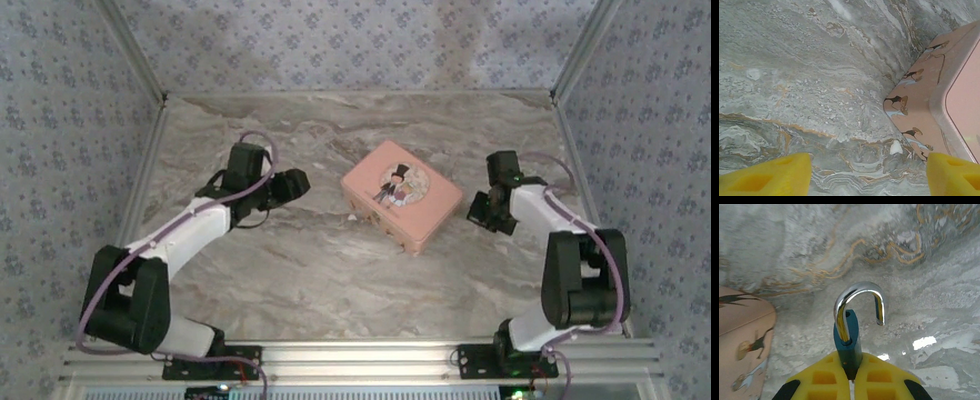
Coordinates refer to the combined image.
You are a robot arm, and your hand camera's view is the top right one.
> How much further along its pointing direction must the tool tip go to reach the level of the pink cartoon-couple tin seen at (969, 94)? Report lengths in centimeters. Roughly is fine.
11
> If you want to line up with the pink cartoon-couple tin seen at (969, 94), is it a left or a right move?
right
